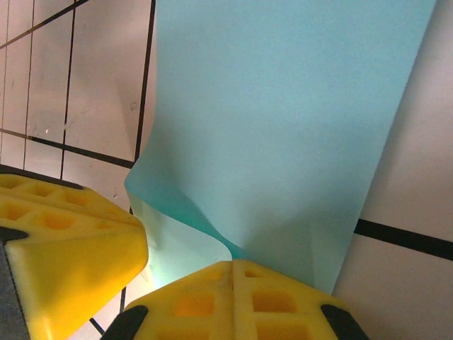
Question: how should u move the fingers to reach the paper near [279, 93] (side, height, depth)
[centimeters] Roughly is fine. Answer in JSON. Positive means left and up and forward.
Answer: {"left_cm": -1, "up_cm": 6, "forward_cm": 2}

